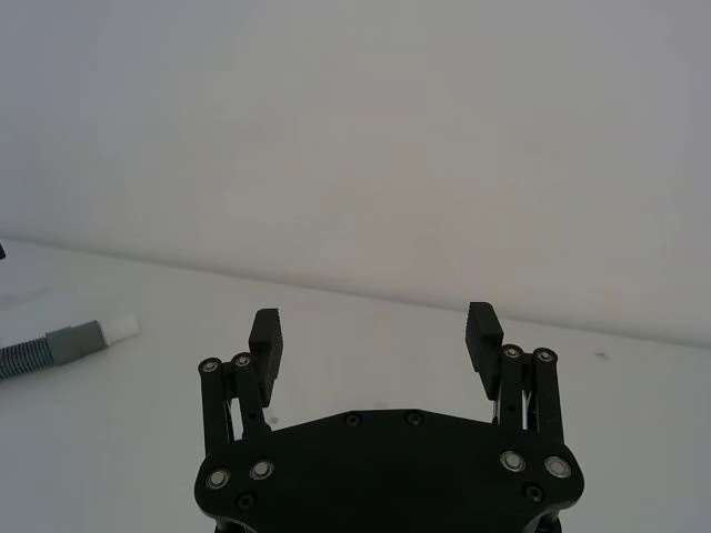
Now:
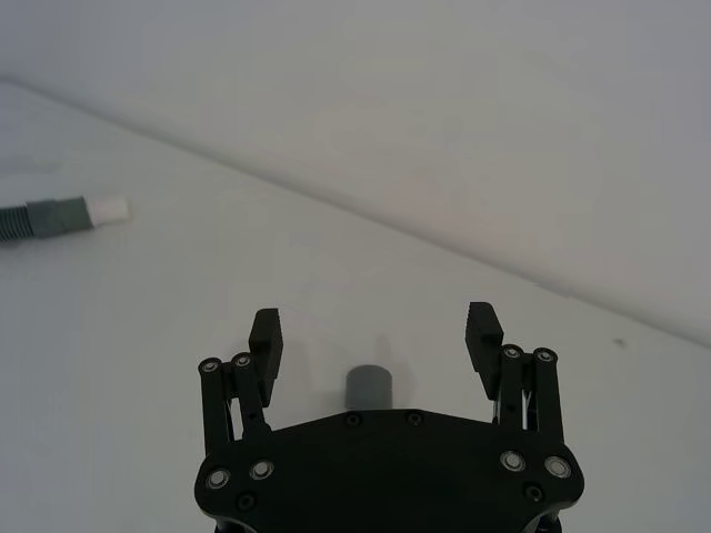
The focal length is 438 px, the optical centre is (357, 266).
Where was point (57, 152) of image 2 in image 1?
[62, 289]
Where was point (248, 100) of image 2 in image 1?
[230, 213]
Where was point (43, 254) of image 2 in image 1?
[64, 379]
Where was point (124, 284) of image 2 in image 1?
[144, 391]
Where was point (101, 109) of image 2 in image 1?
[96, 245]
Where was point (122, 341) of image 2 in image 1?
[150, 442]
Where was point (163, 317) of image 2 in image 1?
[185, 413]
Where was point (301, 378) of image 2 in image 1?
hidden
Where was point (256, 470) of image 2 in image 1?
on the gripper
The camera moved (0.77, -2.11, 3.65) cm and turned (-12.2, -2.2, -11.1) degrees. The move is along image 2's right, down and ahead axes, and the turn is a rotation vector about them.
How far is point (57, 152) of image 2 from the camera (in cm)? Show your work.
In image 1: (62, 289)
Lens distortion: small
Without the rotation = (62, 289) rotated by (12.2, 2.2, 11.1) degrees = (89, 140)
Disparity in x = 89 - 57 = 32 px
Pixels from centre = 89 - 357 = -268 px
Depth = (focal length · move right - pixels from centre · move ahead) / disparity = (438 · 0.77 - (-268) · 3.65) / 32 = (337.26 - (-978.2)) / 32 = 1315.46 / 32 = 41.1 cm
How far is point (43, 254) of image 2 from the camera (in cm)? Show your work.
In image 1: (64, 379)
Lens distortion: small
Without the rotation = (64, 379) rotated by (12.2, 2.2, 11.1) degrees = (86, 228)
Disparity in x = 86 - 43 = 43 px
Pixels from centre = 86 - 357 = -271 px
Depth = (focal length · move right - pixels from centre · move ahead) / disparity = (438 · 0.77 - (-271) · 3.65) / 43 = (337.26 - (-989.15)) / 43 = 1326.41 / 43 = 30.8 cm
